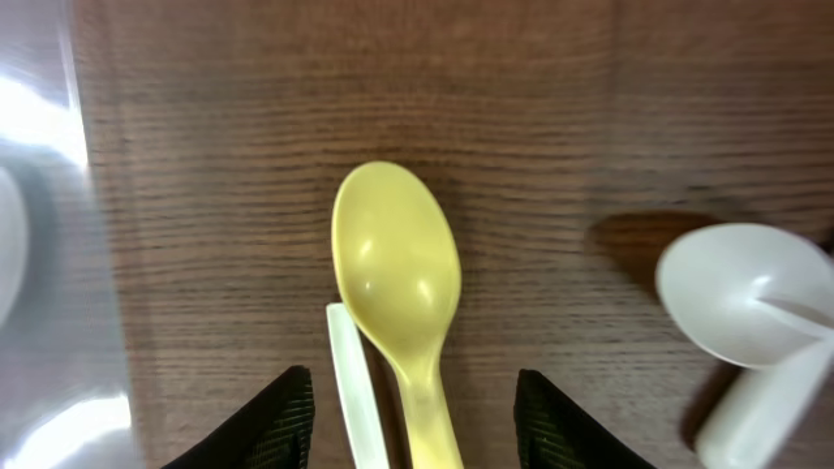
The lateral move that lines the hand up with the white spoon at pixel (746, 275) is 3.7 inches right.
From the hand camera's perspective, the white spoon at pixel (746, 275) is offset from the gripper centerline by 0.5 inches up.
The axial distance from the jaws to the white spoon at pixel (746, 275) is 1.2 inches.
